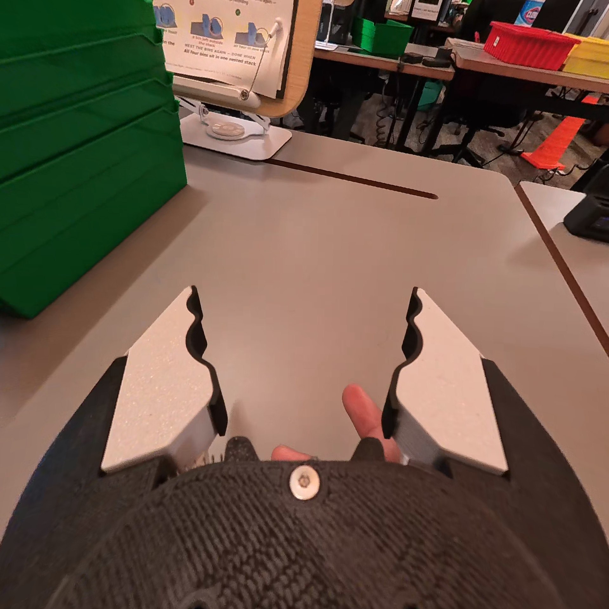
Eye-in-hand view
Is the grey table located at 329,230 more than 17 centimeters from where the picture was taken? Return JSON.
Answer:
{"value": true}
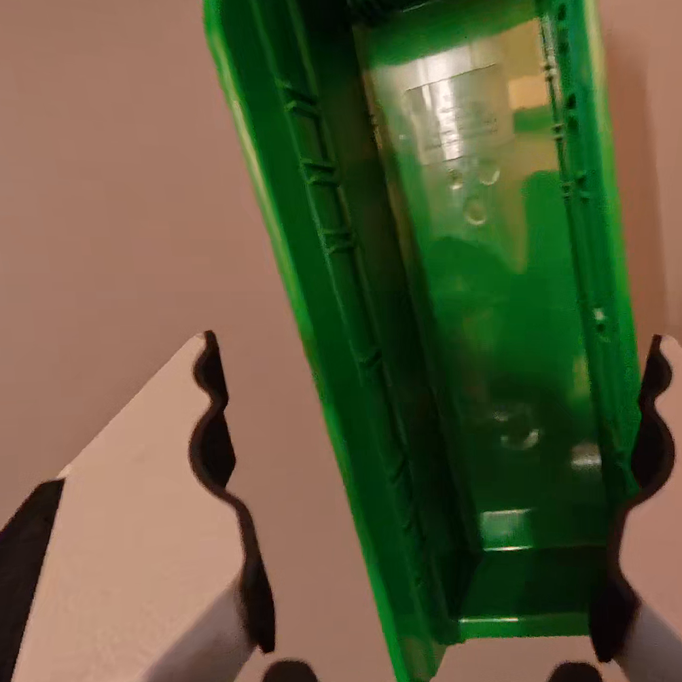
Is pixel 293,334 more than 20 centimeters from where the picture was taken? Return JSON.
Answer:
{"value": true}
